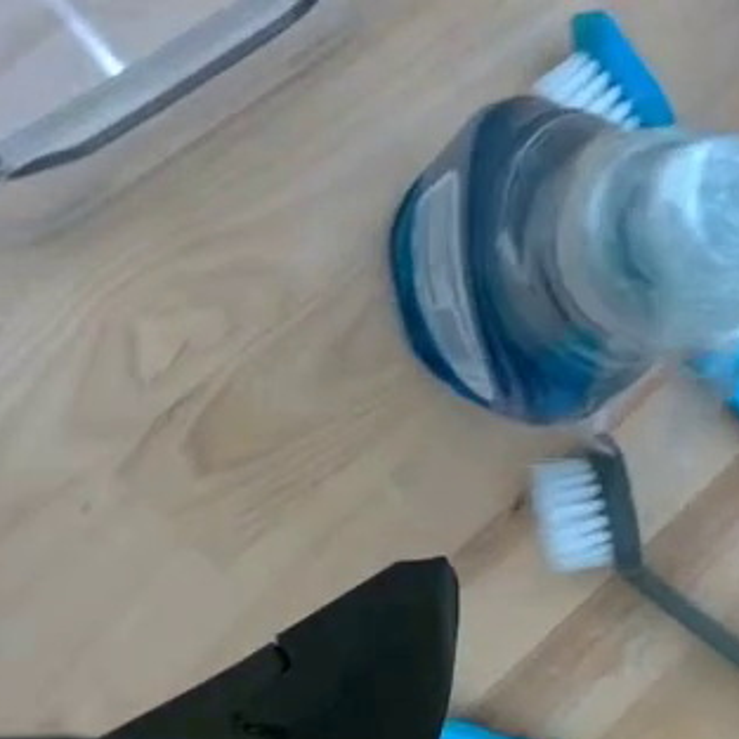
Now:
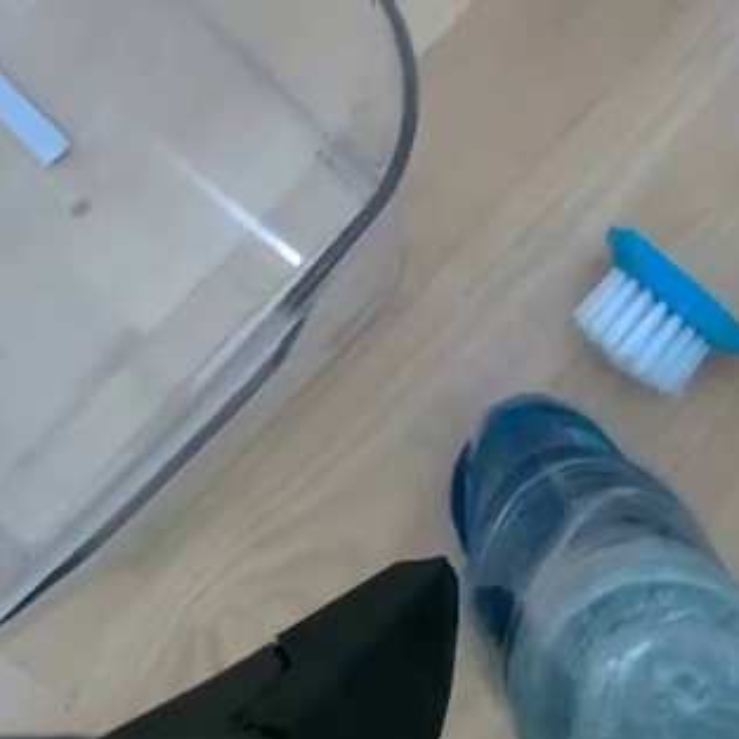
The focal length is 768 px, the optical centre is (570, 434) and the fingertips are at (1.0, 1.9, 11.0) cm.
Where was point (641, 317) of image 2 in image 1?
[596, 96]
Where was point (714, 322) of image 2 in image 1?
[657, 115]
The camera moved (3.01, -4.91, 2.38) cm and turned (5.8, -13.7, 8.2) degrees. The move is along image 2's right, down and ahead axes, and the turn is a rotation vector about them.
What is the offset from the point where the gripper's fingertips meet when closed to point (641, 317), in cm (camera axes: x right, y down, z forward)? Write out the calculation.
Same point in image 1: (596, 96)
Lens distortion: small
Without the rotation = (596, 96) rotated by (-5.8, 13.7, -8.2) degrees = (736, 163)
Disparity in y = 163 − 317 = -154 px
Pixels from centre = 163 − 434 = -271 px
Depth = (focal length × move down − pixels from centre × move ahead) / disparity = (768 × (-4.91) − (-271) × 2.38) / (-154) = (-3770.88 − (-644.98)) / (-154) = -3125.9 / (-154) = 20.3 cm
Right of the camera = (x − centre x) × depth / focal length = (641 − 570) × 20.3 / 768 = 1.9 cm
Down from the camera = (y − centre y) × depth / focal length = (317 − 434) × 20.3 / 768 = -3.1 cm
Offset = (right, down, depth) − fingertips = (1.9, -3.1, 20.3) − (1.0, 1.9, 11.0) = (0.9, -5.0, 9.3) cm
Between the fingers? no
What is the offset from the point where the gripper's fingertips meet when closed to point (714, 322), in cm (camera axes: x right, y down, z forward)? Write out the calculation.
Same point in image 1: (657, 115)
Lens distortion: small
Without the rotation = (657, 115) rotated by (-5.8, 13.7, -8.2) degrees = (801, 167)
Disparity in y = 167 − 322 = -155 px
Pixels from centre = 167 − 434 = -267 px
Depth = (focal length × move down − pixels from centre × move ahead) / disparity = (768 × (-4.91) − (-267) × 2.38) / (-155) = (-3770.88 − (-635.46)) / (-155) = -3135.42 / (-155) = 20.2 cm
Right of the camera = (x − centre x) × depth / focal length = (714 − 570) × 20.2 / 768 = 3.8 cm
Down from the camera = (y − centre y) × depth / focal length = (322 − 434) × 20.2 / 768 = -2.9 cm
Offset = (right, down, depth) − fingertips = (3.8, -2.9, 20.2) − (1.0, 1.9, 11.0) = (2.8, -4.8, 9.2) cm
Between the fingers? no
